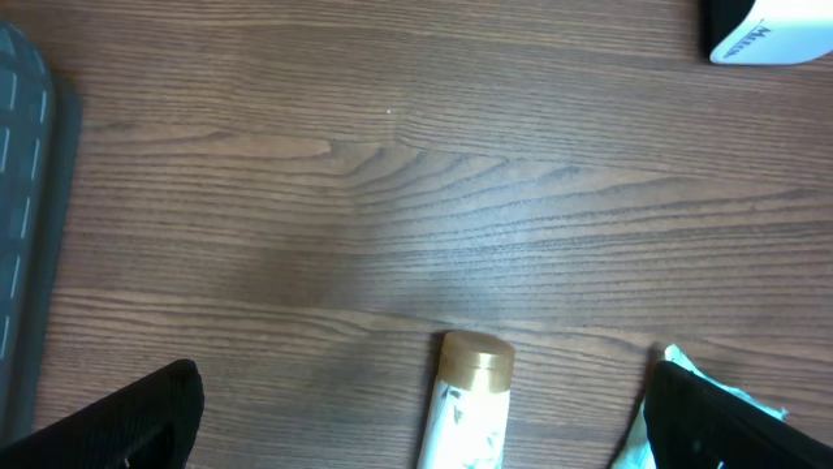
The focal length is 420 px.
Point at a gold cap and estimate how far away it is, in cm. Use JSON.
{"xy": [475, 357], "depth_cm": 26.0}
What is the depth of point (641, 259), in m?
0.31
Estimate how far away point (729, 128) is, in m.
0.32
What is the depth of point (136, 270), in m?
0.30
